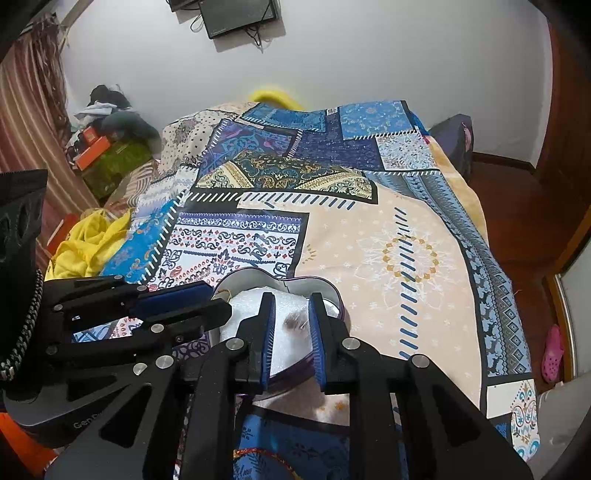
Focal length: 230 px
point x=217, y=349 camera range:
7.3 cm
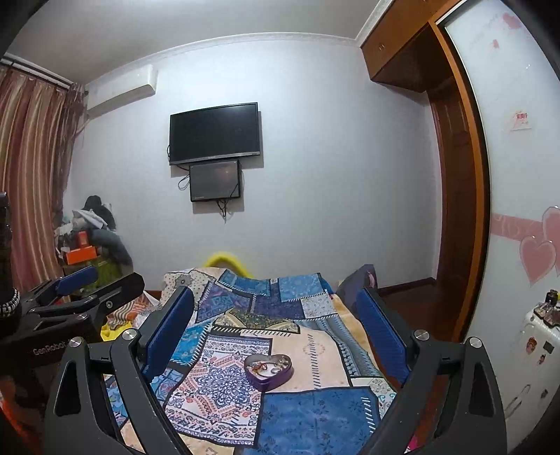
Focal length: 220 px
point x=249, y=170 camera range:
160.9 cm
